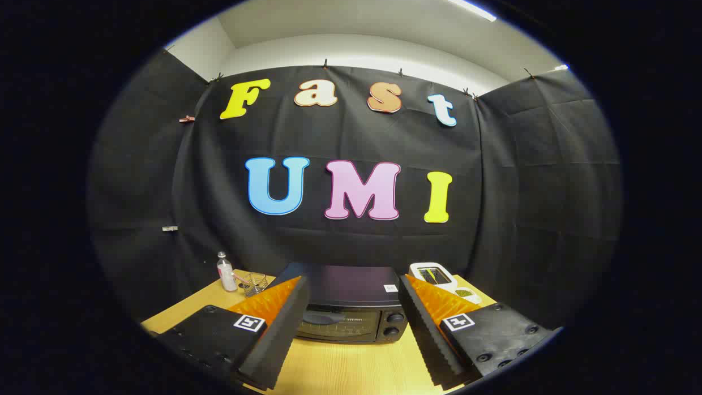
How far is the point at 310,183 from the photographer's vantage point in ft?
2.799

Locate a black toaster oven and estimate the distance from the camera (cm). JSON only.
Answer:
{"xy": [348, 308], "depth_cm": 30.4}

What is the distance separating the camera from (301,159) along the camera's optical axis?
0.849 meters

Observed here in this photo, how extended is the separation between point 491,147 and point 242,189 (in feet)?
4.855

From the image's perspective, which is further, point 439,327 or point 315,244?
point 315,244

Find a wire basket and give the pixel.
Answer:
[255,283]

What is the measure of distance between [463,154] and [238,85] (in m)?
1.493

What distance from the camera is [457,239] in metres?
0.924

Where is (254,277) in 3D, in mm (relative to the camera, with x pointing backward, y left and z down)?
(-710, 457, 424)

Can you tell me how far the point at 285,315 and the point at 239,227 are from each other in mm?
878

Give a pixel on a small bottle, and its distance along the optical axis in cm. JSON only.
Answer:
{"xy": [226, 273], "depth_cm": 51.0}

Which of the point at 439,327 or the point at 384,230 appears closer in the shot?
the point at 439,327

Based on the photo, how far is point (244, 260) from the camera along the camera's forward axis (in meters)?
0.781

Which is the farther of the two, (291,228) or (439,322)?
(291,228)

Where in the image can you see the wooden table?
[348,368]

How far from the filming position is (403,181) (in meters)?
0.900

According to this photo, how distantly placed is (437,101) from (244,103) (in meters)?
1.183

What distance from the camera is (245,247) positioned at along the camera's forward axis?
0.786 metres

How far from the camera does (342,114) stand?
877 millimetres

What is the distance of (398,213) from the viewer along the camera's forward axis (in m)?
0.889

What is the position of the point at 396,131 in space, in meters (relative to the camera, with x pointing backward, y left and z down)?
(-0.912, -0.238, -0.409)
